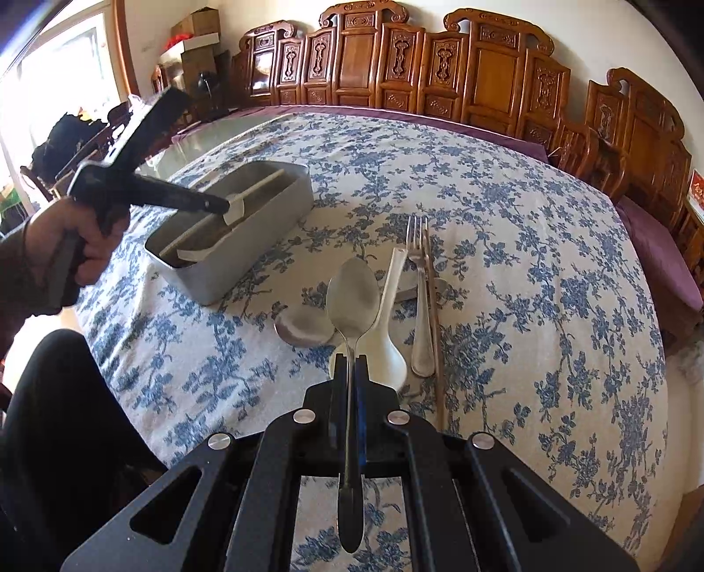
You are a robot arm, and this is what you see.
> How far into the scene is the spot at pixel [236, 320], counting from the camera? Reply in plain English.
Approximately 9.5 inches.
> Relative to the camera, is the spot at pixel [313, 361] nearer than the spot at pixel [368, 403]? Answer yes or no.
No
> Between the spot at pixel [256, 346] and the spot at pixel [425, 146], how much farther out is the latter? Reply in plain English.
It's 10.5 inches farther away.
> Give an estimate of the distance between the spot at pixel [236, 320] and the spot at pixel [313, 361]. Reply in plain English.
3.4 inches
